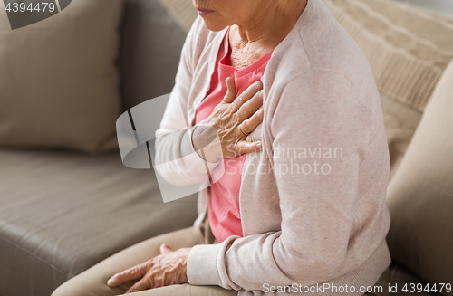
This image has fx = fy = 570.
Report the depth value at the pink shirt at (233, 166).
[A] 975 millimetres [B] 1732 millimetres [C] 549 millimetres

[A] 975 millimetres

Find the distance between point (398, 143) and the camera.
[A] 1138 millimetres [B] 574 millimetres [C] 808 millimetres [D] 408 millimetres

[A] 1138 millimetres

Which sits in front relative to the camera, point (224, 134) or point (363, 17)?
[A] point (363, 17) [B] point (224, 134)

[B] point (224, 134)

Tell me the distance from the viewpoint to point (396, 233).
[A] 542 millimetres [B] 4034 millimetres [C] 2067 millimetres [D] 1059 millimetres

[D] 1059 millimetres

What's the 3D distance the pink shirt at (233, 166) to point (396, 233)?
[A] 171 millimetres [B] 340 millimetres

[B] 340 millimetres

